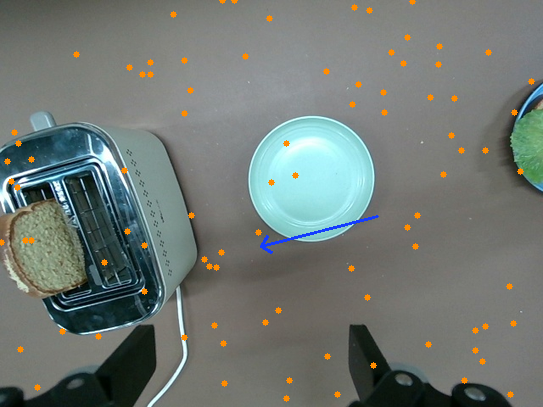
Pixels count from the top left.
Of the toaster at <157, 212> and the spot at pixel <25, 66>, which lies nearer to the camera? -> toaster at <157, 212>
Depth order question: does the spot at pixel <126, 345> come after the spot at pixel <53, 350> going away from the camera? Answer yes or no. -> No
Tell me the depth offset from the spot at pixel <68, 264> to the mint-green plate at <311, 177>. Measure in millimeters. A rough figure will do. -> 149
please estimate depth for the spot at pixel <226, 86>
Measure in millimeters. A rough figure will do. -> 522
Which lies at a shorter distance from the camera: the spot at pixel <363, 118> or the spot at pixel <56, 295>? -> spot at pixel <56, 295>
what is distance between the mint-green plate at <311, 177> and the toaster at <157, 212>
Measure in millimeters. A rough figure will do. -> 247
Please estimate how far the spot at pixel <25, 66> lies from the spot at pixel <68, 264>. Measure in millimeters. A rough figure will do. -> 359
